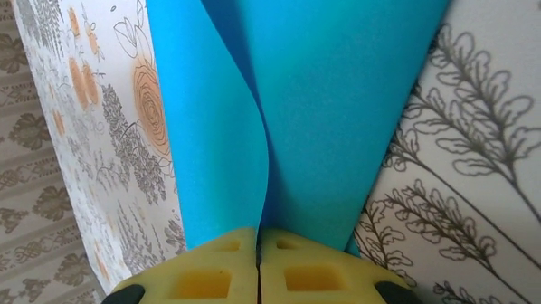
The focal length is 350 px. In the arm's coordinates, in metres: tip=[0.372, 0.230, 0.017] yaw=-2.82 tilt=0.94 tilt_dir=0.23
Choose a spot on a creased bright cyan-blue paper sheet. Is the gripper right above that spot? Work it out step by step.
Creased bright cyan-blue paper sheet: at (294, 9)
Spot straight below the gripper: (274, 234)
Gap right in the picture ≈ 0.008 m
Gap up in the picture ≈ 0.061 m
Picture right, in the arm's axes = (cos(yaw), sin(yaw)) = (cos(-2.82), sin(-2.82)) = (-0.949, -0.316)
Picture up, in the arm's axes = (-sin(yaw), cos(yaw)) = (0.316, -0.949)
Move = gap right * picture right + gap up * picture up = 0.008 * (-0.949, -0.316) + 0.061 * (0.316, -0.949) = (0.012, -0.060) m
Goal = tip + move = (0.372, 0.230) + (0.012, -0.060) = (0.384, 0.170) m
Distance to move = sqrt(0.012^2 + (-0.060)^2) = 0.061 m
Lined up (within 0.02 m)? 0.061 >= 0.02, so no
